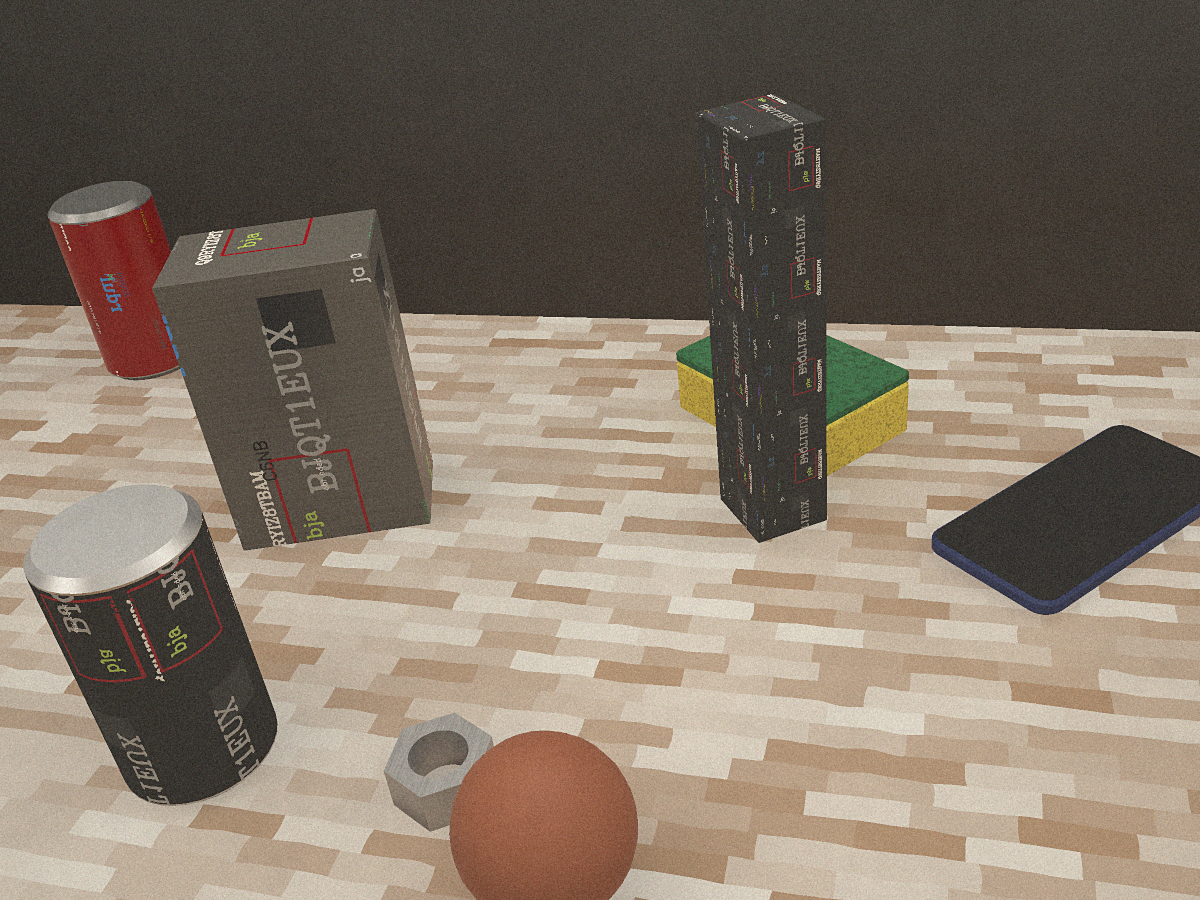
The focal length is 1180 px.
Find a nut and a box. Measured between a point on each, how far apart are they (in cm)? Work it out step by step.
Nut: pixel (428, 756), depth ~ 48.4 cm
Box: pixel (767, 308), depth ~ 52.2 cm
Gap across the image ~ 23.8 cm
Depth gap = 52.2 - 48.4 = 3.8 cm
Distance = sqrt(gap across the image**2 + depth gap**2) = sqrt(23.8**2 + 3.8**2) = 24.1 cm
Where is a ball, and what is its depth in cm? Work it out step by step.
Position in the image: (543, 821)
Opposite edges: (451, 815), (636, 815)
Size in the image = 636 - 451 = 185 px
Physical size ~ 6.3 cm
Distance = focal length * physical size / size in the image = 1180 * 6.3 / 185 = 40.2 cm
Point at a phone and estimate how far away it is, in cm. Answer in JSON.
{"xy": [1076, 519], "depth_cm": 56.7}
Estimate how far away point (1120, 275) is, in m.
0.889
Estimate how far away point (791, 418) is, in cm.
55.8
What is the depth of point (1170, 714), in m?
0.472
